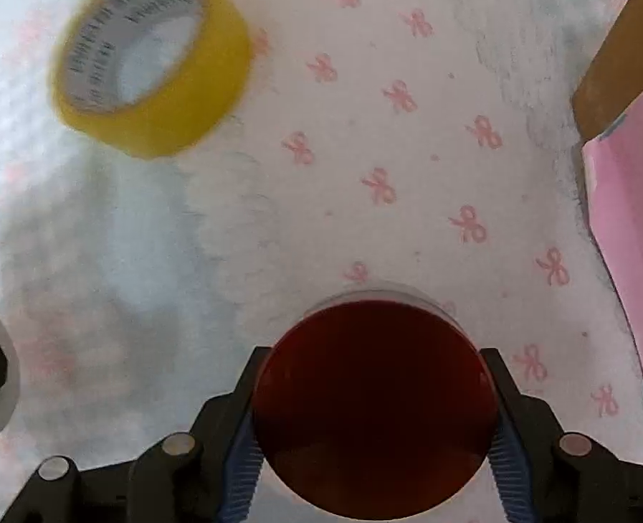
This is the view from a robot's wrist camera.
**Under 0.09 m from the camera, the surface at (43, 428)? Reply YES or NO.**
NO

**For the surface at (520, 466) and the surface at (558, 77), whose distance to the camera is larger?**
the surface at (558, 77)

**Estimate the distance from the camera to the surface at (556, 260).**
0.166 m

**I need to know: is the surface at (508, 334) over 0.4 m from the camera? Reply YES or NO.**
NO

